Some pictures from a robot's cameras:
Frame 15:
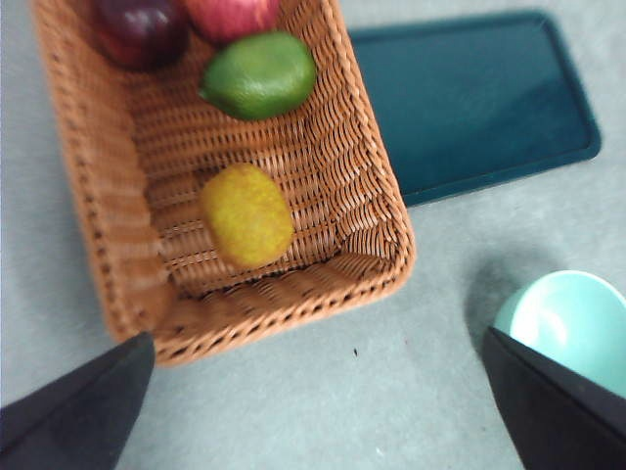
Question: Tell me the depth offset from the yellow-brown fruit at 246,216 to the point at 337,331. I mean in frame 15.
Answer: From the viewpoint, the point at 337,331 is farther than the yellow-brown fruit at 246,216 by approximately 2.3 in.

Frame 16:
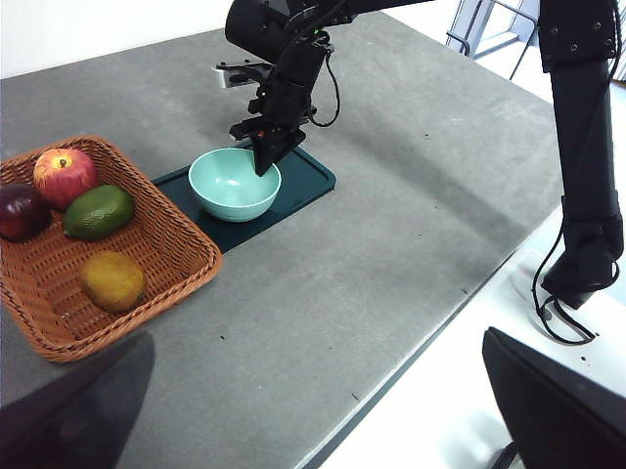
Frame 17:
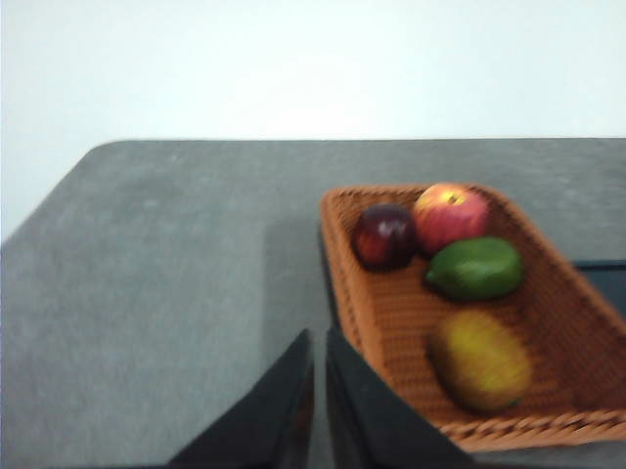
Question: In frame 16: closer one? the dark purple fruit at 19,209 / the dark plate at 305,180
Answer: Comparing the dark purple fruit at 19,209 with the dark plate at 305,180, the nearer to the camera is the dark purple fruit.

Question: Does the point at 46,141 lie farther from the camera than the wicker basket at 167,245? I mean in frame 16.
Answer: yes

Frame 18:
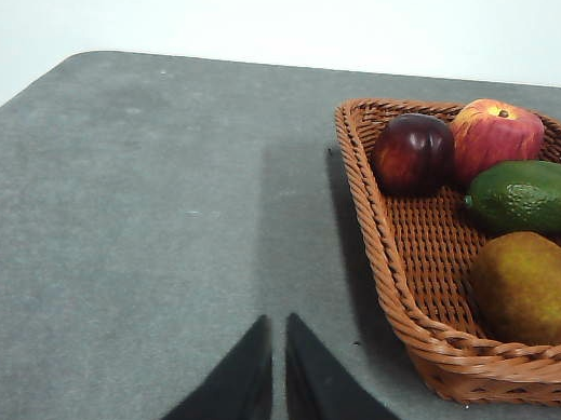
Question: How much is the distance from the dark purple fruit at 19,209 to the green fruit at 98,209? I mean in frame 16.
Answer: The straight-line distance between the dark purple fruit at 19,209 and the green fruit at 98,209 is 3.2 in.

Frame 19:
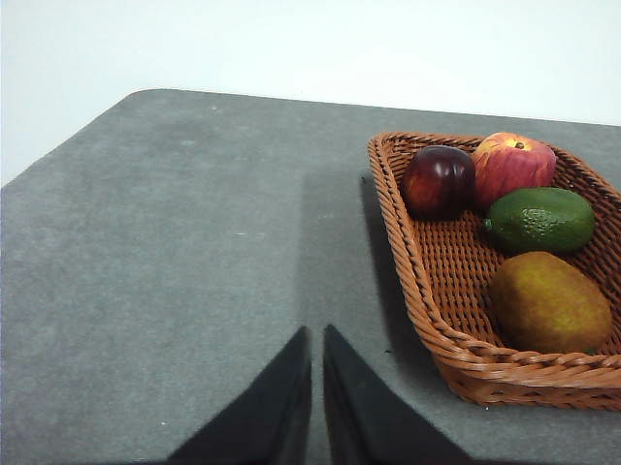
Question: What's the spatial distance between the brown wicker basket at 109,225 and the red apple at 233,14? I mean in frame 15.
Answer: distance from the brown wicker basket at 109,225 to the red apple at 233,14 is roughly 6.3 in

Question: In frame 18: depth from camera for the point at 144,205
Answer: Measured from the camera, the point at 144,205 is 14.8 in away.

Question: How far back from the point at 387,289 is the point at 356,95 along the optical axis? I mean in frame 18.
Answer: The extra depth of the point at 356,95 over the point at 387,289 is 16.0 in.

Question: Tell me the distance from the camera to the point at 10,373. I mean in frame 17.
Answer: Judging by eye, the point at 10,373 is 13.2 in from the camera.

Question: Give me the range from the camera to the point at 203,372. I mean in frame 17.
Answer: The scene depth at the point at 203,372 is 13.4 in.

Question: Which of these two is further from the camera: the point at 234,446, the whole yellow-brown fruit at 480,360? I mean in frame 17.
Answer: Comparing how far the point at 234,446 and the whole yellow-brown fruit at 480,360 are from the camera, the farther is the whole yellow-brown fruit at 480,360.

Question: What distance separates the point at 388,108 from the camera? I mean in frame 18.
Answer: In camera coordinates, the point at 388,108 has a depth of 16.9 in.

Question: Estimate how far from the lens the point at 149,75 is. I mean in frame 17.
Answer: Along the camera's viewing axis, the point at 149,75 is 26.3 in out.

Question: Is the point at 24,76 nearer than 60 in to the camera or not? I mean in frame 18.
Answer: yes

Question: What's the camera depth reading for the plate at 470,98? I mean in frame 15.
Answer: In camera coordinates, the plate at 470,98 has a depth of 16.3 in.

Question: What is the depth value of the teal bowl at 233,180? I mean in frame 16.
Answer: Looking through the camera, the teal bowl at 233,180 is about 25.3 in away.

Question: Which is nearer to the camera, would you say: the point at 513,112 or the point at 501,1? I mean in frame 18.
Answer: Comparing the point at 513,112 with the point at 501,1, the nearer to the camera is the point at 513,112.

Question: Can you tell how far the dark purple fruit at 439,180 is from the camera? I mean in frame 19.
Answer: The range from the camera to the dark purple fruit at 439,180 is 14.4 in.

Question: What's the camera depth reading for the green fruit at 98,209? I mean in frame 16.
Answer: The estimated depth of the green fruit at 98,209 from the camera is 20.4 in.

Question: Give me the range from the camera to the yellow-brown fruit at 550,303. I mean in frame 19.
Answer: The distance between the camera and the yellow-brown fruit at 550,303 comes out to 9.7 in.

